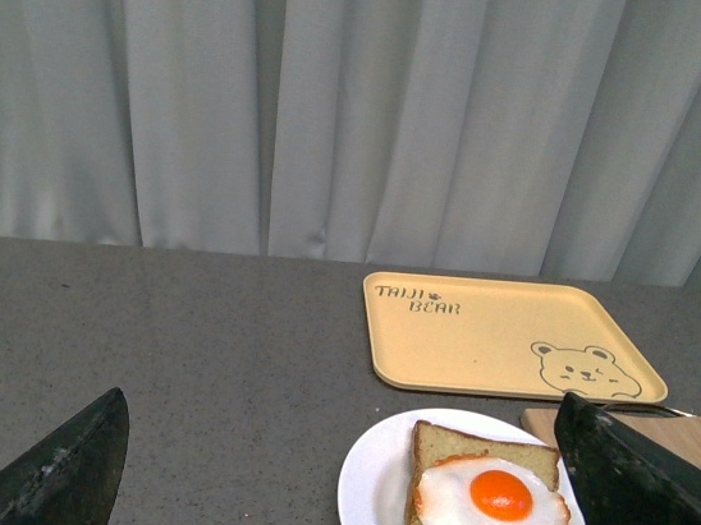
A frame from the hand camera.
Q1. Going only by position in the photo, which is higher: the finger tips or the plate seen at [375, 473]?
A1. the finger tips

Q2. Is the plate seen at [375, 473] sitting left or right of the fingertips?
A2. right

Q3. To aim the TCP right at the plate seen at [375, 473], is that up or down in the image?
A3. down

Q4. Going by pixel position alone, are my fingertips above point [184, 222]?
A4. no

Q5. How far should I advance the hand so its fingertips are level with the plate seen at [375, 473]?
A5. around 20.5 cm

